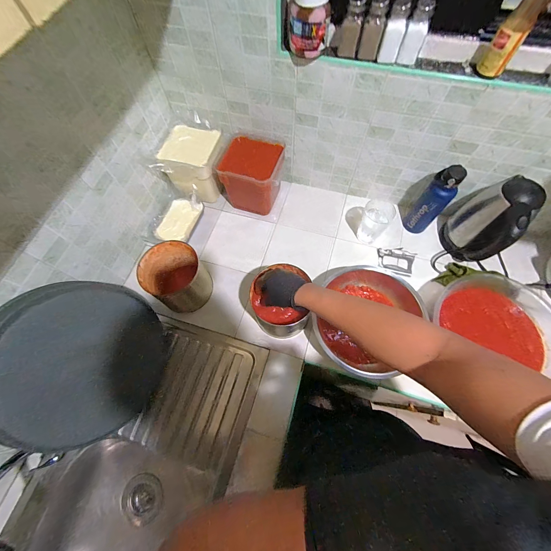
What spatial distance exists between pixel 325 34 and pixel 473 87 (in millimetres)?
321

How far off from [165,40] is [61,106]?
31.8cm

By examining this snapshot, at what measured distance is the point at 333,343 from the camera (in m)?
0.677

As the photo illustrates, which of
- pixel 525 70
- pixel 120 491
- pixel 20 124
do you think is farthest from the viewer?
pixel 120 491

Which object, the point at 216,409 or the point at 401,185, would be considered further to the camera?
the point at 401,185

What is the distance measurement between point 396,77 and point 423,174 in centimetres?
28.8

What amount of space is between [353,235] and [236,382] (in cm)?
56.2

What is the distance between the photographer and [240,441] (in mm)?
629

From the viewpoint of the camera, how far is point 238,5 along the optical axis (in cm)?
54.1

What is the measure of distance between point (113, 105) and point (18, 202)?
0.321 m

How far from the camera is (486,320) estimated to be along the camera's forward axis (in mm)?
665

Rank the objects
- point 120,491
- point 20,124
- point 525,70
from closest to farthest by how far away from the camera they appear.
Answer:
point 20,124 < point 525,70 < point 120,491

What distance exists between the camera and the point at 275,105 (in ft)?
2.323

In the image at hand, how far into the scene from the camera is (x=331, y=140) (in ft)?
2.449

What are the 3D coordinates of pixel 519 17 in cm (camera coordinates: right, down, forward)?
(41.8, -43.9, 45.6)

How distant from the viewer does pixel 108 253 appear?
27.95 inches

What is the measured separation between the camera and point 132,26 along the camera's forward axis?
0.601m

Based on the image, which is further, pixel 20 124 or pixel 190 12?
pixel 190 12

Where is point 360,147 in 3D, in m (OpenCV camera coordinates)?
(0.240, -0.360, 0.742)

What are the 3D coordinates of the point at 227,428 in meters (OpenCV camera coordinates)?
(-0.122, 0.389, 0.640)

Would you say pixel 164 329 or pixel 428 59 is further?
pixel 164 329

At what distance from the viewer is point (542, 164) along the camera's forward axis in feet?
2.072

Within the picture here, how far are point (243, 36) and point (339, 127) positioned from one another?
0.305 m
